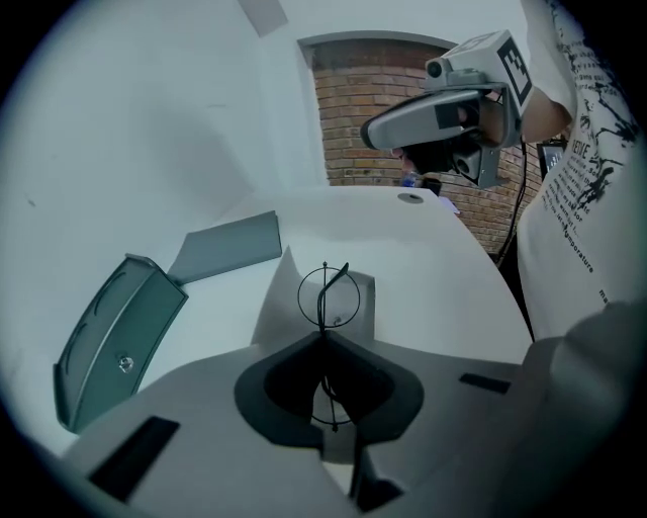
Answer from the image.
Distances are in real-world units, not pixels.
Prompt: Measure the straight-line distance from the point at (x=380, y=182) to the point at (x=222, y=164).
Response: around 92.5 cm

Prompt: How far off is the point at (x=321, y=229) from the point at (x=202, y=310)?
Response: around 23.3 cm

Prompt: From this vantage point, how far off is the point at (x=190, y=328)?
Response: around 15.2 cm

